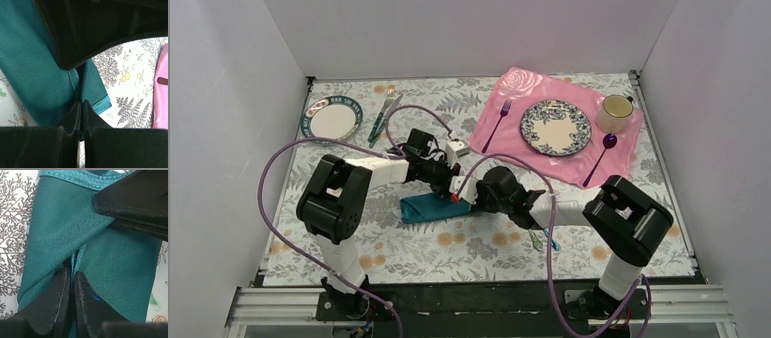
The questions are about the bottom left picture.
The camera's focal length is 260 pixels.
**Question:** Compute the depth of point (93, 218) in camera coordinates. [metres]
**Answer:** about 0.138 m

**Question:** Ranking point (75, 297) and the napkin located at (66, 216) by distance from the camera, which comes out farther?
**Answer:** the napkin located at (66, 216)

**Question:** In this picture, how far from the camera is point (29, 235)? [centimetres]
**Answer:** about 13.9 cm

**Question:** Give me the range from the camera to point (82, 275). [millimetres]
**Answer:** about 132 mm

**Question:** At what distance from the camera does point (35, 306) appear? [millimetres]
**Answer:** about 89 mm

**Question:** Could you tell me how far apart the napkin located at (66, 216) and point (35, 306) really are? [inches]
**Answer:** about 2.5 in

